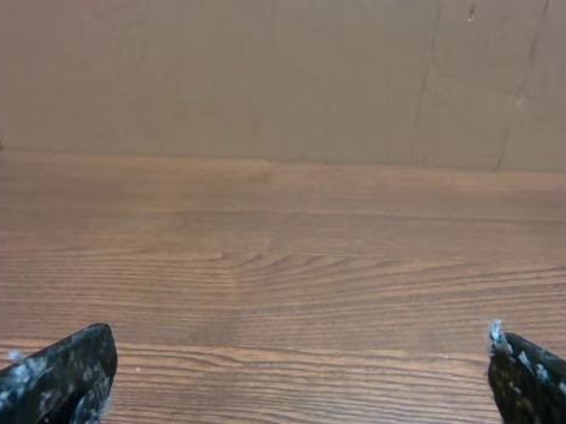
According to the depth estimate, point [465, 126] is 574 millimetres from the camera.
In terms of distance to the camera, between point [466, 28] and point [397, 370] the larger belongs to point [466, 28].
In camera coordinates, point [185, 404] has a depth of 261 millimetres.
